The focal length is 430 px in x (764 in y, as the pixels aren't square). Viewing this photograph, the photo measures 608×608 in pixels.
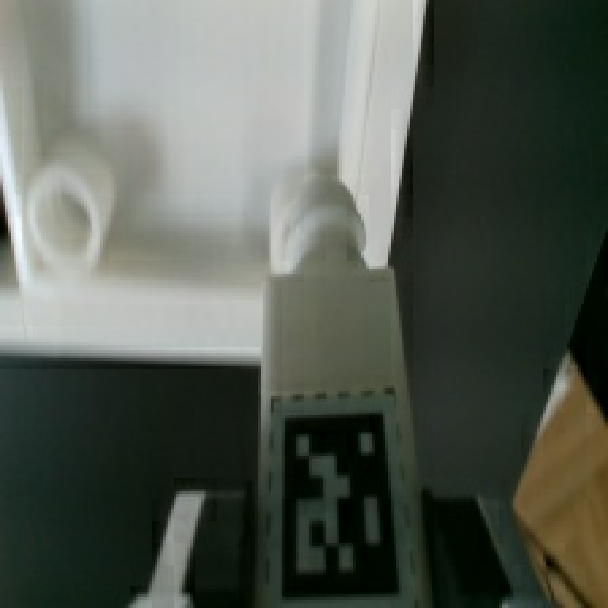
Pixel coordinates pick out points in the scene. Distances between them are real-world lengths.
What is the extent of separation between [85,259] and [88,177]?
2.3 centimetres

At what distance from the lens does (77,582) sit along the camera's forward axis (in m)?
0.337

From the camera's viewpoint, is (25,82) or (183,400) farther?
(183,400)

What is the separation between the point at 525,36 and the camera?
0.734ft

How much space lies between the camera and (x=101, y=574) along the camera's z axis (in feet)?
1.105

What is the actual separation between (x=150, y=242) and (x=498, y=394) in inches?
9.56

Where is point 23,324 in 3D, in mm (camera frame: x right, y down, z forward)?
(-147, 7, 221)

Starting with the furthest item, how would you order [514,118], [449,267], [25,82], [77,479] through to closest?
[77,479] > [449,267] > [514,118] > [25,82]

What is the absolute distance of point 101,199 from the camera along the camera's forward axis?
213 mm

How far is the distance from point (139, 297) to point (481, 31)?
0.628ft

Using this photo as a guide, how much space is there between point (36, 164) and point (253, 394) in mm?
145

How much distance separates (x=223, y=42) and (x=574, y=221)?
8.55 inches

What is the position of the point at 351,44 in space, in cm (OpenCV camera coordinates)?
(2.1, -7.0, 20.9)

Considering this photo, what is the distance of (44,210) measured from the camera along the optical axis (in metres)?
0.207

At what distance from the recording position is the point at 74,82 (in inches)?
8.19

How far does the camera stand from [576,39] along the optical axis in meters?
0.227

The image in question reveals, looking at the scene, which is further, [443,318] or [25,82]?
[443,318]

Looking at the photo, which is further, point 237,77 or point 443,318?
point 443,318

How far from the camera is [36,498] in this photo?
0.301 m

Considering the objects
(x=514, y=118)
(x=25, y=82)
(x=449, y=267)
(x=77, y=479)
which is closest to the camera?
(x=25, y=82)

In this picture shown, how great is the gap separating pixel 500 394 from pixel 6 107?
31.2 centimetres

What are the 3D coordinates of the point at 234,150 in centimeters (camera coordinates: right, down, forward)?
(-3.9, -4.4, 22.6)

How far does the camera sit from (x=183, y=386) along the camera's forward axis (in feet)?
0.921
